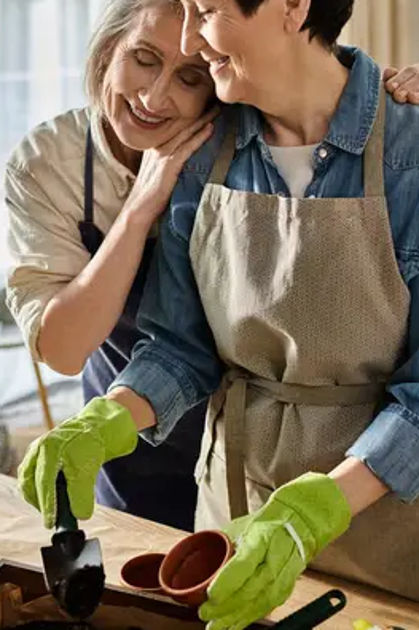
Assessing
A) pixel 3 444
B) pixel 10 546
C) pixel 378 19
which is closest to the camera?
pixel 10 546

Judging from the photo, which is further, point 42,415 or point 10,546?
point 42,415

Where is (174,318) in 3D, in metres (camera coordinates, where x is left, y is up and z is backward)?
(0.05, 0.00, -1.52)

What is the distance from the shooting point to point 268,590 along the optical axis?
1.13 m

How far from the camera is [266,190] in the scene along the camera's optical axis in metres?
1.45

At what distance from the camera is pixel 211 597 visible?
111 centimetres

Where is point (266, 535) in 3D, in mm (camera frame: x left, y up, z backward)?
(-62, -238, -1147)

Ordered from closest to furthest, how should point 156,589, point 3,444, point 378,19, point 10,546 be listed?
point 156,589, point 10,546, point 3,444, point 378,19

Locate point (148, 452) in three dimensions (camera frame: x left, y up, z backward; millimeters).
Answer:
(113, -255, -1971)

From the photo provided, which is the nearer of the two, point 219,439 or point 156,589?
point 156,589

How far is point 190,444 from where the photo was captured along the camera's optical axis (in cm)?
196

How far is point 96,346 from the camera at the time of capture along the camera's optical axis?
1699mm

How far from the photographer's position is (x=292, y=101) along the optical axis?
1.42 m

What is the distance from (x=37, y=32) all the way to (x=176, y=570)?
9.65ft

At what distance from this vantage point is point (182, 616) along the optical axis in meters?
1.19

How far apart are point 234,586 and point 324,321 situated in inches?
16.3

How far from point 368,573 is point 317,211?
1.70 ft

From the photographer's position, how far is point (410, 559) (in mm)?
1465

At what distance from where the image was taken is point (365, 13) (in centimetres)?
407

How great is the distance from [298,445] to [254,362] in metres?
0.13

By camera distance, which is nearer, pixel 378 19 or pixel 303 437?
pixel 303 437

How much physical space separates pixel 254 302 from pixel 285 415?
175 mm

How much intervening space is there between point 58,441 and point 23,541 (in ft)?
0.89
